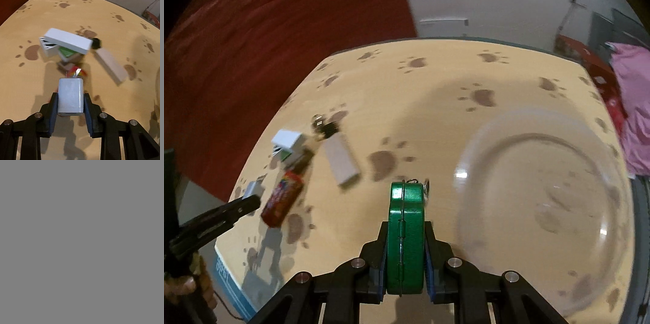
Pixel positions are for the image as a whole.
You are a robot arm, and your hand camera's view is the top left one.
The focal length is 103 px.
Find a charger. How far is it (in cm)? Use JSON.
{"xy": [70, 96], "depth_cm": 11.3}
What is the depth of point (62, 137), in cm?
15.0
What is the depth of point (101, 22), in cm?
29.8
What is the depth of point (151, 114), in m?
0.179
